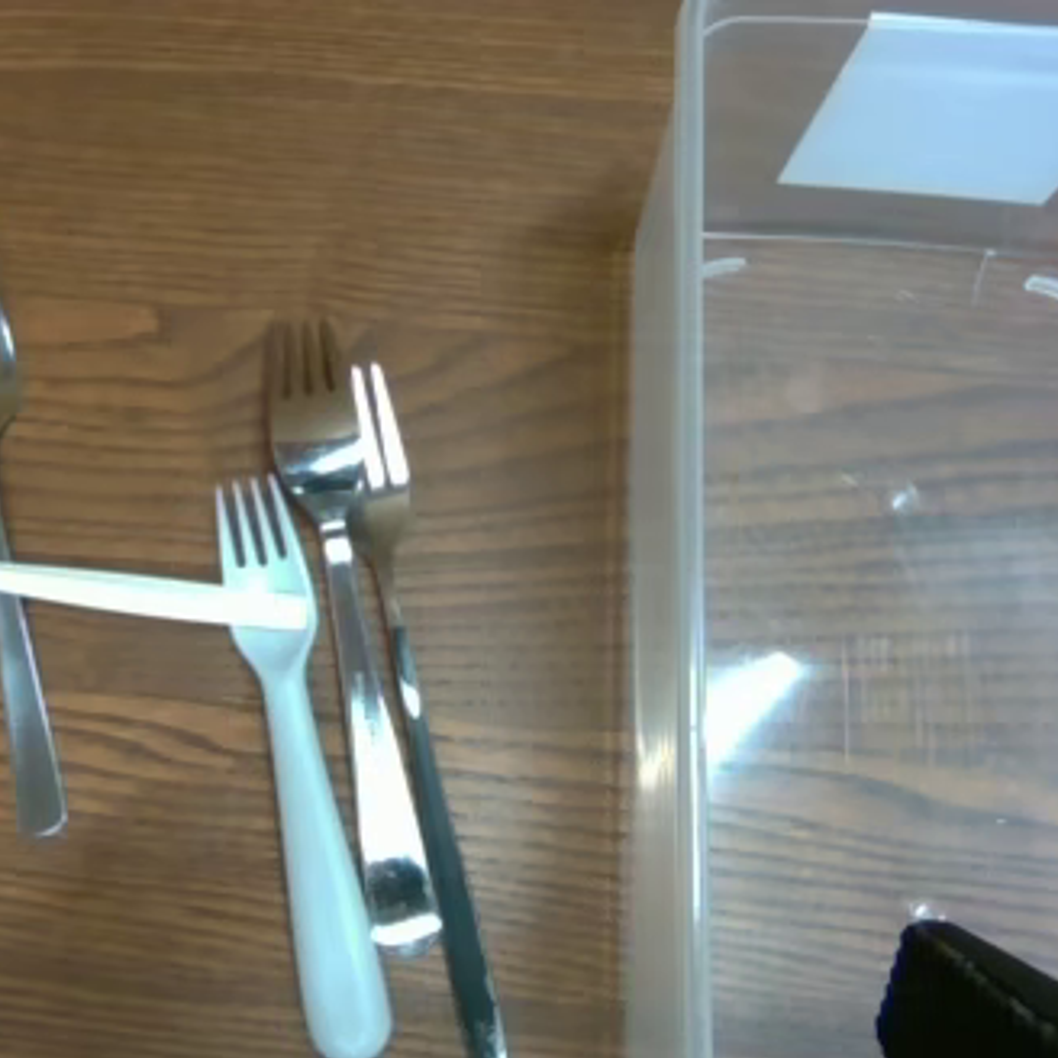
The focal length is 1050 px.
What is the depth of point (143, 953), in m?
0.283
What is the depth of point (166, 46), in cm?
35.3
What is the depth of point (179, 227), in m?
0.336
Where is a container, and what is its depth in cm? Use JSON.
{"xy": [1017, 324], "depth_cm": 32.8}
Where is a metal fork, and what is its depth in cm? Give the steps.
Location: (317, 440)
Edges: (297, 327), (401, 954)
Size in pixels = sqrt((401 - 297)^2 + (954 - 327)^2) = 636 px
Physical size: about 18.7 cm
Depth = focal length * physical size / size in pixels = 1050 * 18.7 / 636 = 30.9 cm
